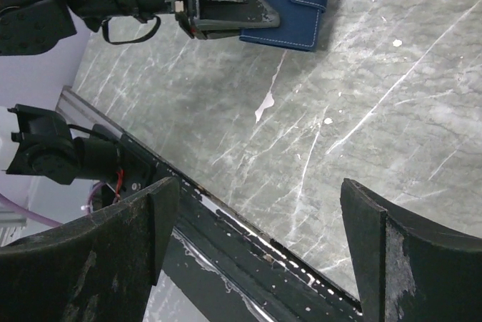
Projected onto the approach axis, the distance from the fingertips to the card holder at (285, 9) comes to 22.5 cm.
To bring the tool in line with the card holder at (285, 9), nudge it right.
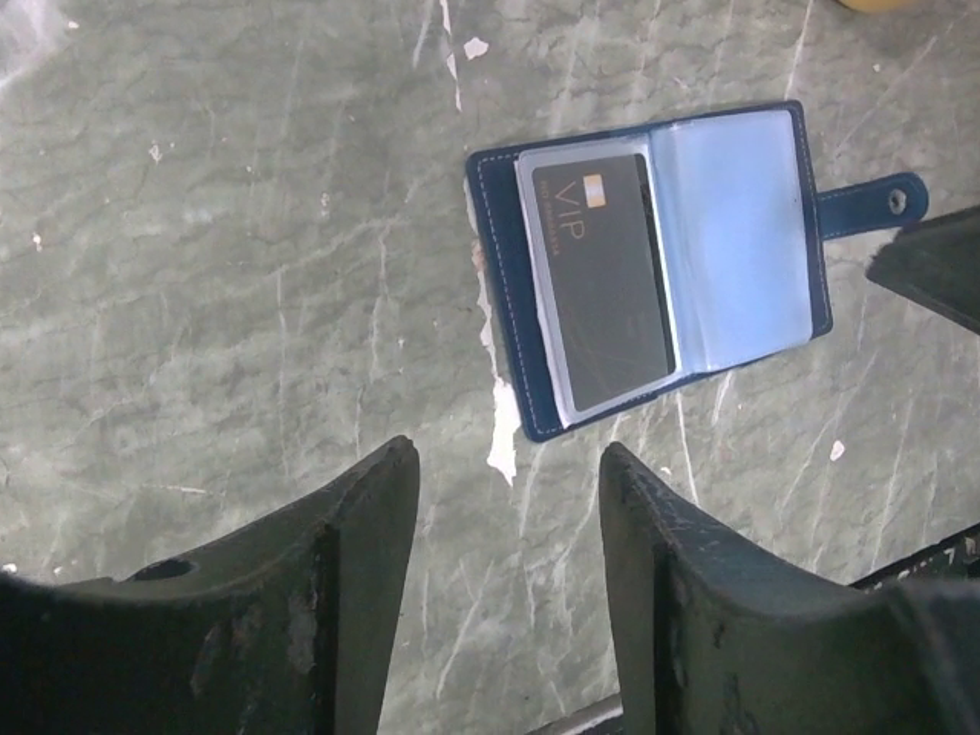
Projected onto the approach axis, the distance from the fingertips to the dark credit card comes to 9.5 cm.
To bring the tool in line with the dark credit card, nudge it right.
